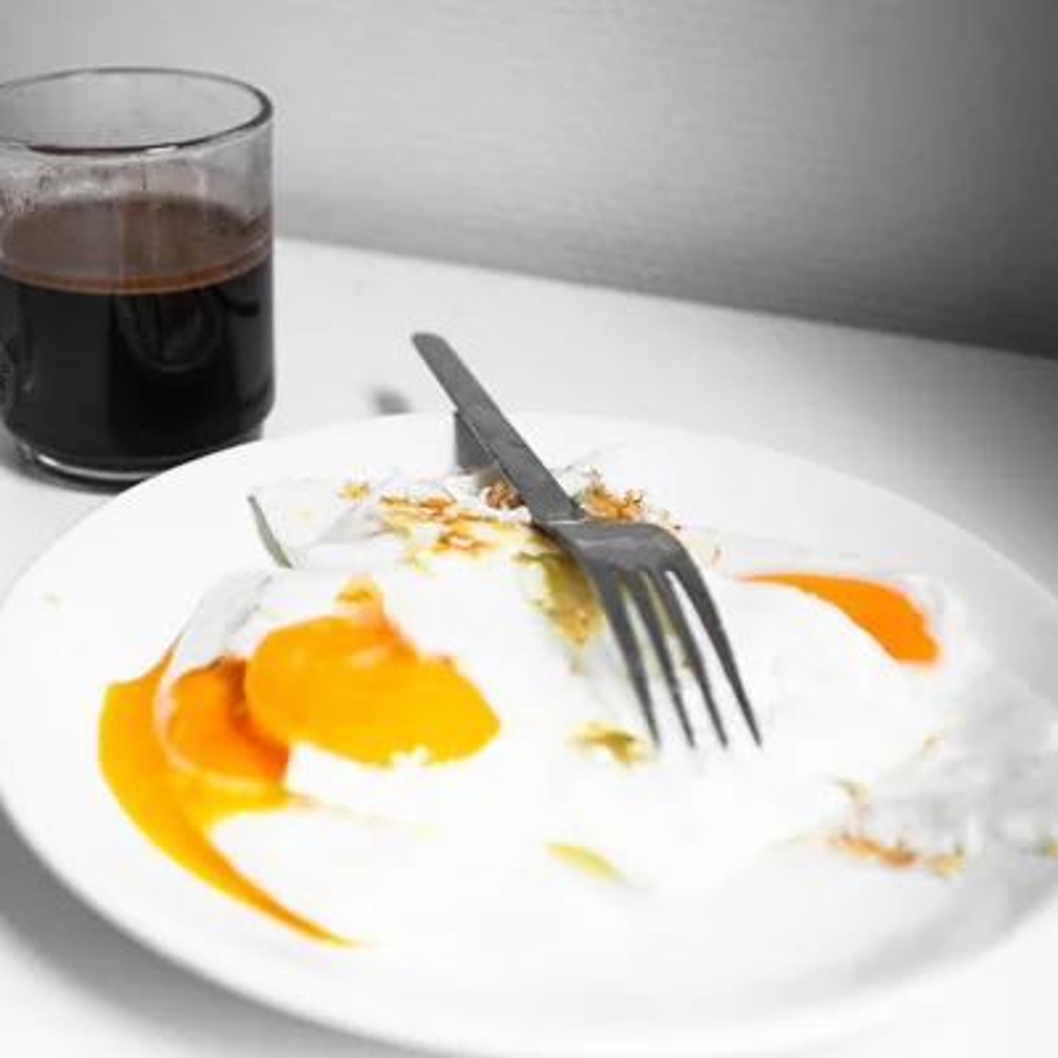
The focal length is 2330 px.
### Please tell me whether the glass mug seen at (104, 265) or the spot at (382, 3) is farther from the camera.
The farther one is the spot at (382, 3).

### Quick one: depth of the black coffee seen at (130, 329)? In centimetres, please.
Around 52.7 cm.

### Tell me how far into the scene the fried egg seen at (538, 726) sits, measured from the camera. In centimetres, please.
About 43.5 cm.

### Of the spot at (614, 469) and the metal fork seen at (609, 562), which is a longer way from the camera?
The spot at (614, 469) is deeper.

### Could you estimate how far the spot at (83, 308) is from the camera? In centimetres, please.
52.4 cm or so.

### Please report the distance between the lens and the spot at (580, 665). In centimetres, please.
Roughly 44.7 cm from the viewpoint.

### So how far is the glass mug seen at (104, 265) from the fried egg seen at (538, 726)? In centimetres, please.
About 15.9 cm apart.

